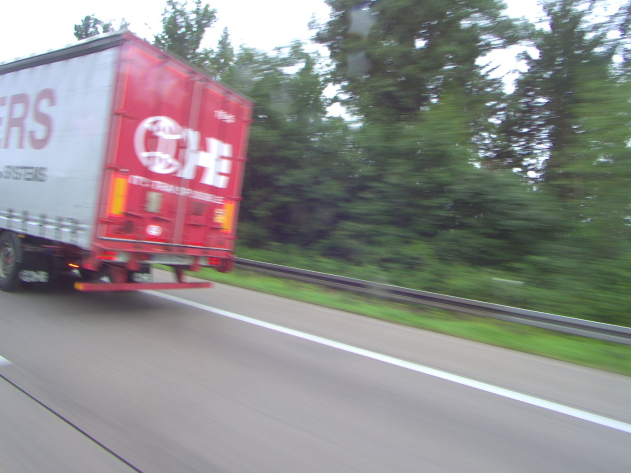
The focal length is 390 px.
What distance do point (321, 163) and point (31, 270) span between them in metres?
15.3

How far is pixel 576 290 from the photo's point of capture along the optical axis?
1101 cm

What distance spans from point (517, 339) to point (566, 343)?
2.23 metres

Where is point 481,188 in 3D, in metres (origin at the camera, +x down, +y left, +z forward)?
(-1.62, -5.81, 13.42)

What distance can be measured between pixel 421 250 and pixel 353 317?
249 inches

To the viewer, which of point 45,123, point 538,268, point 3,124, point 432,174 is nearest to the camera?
point 45,123

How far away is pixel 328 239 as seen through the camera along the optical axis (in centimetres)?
1659

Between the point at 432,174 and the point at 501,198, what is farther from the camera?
the point at 432,174

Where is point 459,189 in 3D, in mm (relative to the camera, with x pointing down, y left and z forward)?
(-1625, -5154, 13729)

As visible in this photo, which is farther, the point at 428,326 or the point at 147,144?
the point at 428,326

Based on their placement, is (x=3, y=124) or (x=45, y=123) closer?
(x=45, y=123)

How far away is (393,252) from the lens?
14.8 m

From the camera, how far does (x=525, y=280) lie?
42.5ft

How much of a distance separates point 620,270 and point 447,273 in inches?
190

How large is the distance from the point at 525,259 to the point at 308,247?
387 inches

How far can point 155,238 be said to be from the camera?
530 centimetres

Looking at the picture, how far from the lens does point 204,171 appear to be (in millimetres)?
5887

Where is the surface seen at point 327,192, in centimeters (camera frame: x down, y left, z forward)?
(-172, -50, 1581)

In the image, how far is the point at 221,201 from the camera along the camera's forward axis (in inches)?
248

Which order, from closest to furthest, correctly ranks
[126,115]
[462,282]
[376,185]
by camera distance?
[126,115] < [462,282] < [376,185]

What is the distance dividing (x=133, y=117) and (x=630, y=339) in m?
8.88

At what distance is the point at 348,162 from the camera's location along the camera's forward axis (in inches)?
630

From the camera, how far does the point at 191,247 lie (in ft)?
19.2
